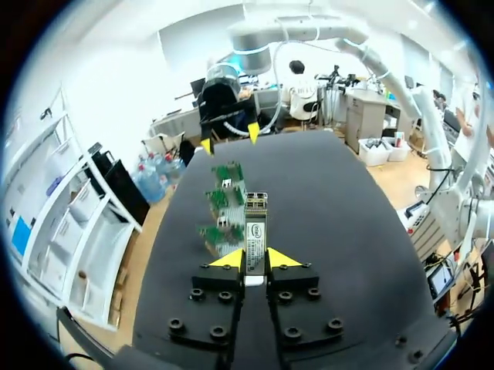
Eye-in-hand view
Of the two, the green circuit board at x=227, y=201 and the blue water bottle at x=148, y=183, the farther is the blue water bottle.
